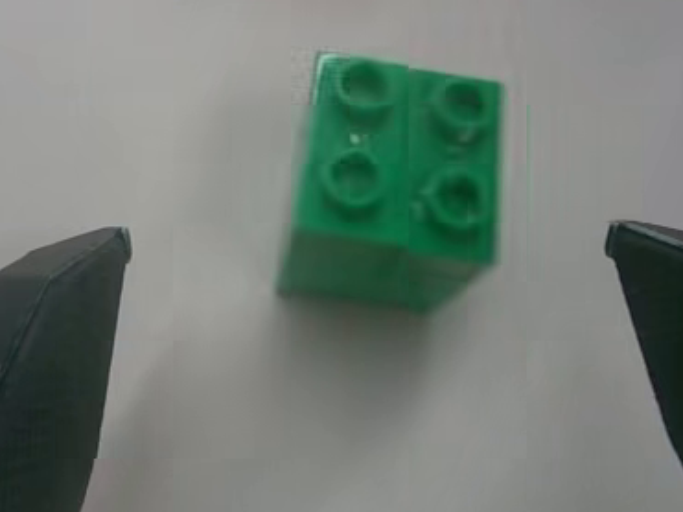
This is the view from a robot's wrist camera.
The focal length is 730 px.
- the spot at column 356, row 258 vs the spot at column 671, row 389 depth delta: 1 inch
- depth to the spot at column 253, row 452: 5 inches
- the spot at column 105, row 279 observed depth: 4 inches
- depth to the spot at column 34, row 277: 3 inches
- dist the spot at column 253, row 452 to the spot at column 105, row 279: 2 inches
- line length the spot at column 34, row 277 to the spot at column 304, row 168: 2 inches
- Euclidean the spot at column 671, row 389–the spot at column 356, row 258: 2 inches
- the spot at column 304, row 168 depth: 5 inches
